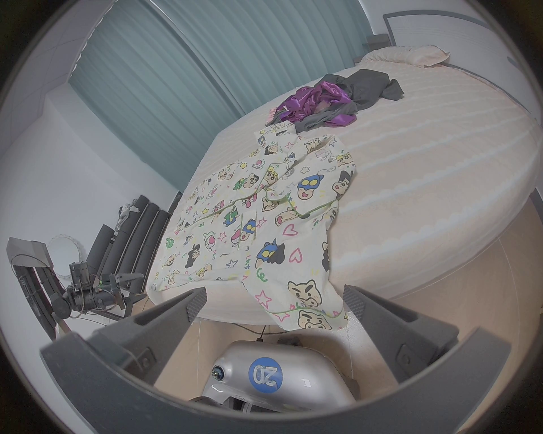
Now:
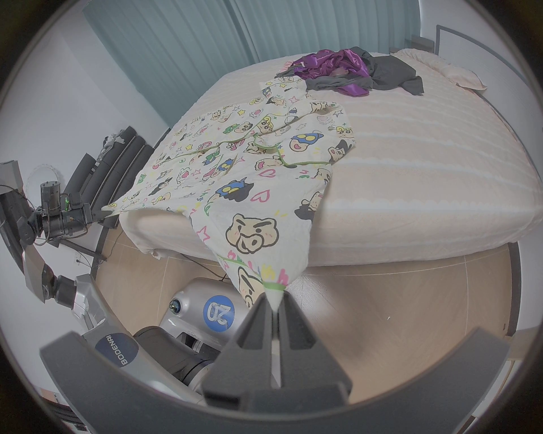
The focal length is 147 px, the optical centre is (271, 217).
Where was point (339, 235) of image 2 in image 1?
[375, 281]
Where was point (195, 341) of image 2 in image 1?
[244, 403]
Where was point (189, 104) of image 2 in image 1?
[192, 166]
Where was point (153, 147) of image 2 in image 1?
[167, 211]
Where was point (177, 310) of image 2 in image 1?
[221, 377]
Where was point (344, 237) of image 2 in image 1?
[380, 281]
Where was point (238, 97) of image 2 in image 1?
[236, 155]
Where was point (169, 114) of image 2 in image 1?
[175, 178]
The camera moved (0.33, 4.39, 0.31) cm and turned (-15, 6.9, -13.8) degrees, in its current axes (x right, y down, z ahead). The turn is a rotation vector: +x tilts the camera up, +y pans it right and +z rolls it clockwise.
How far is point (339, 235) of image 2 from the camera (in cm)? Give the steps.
Match in image 1: (375, 281)
Lens distortion: too large to triangulate
Estimated depth ≈ 20.0 cm
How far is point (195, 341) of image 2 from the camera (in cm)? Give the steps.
Match in image 1: (244, 403)
Lens distortion: too large to triangulate
Estimated depth ≈ 32.7 cm
